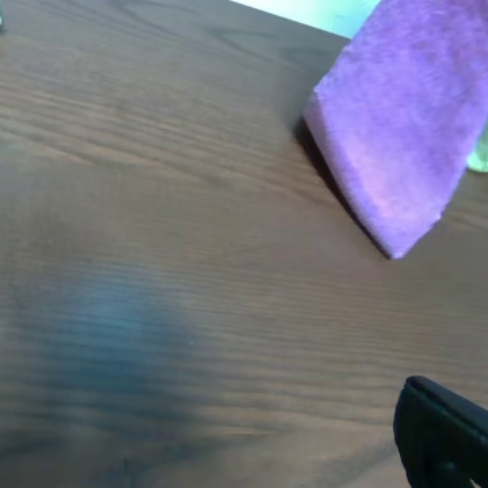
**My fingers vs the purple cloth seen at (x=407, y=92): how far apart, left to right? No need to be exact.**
Right by 0.17 metres.

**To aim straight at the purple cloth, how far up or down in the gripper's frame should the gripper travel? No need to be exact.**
Up by 0.03 metres.

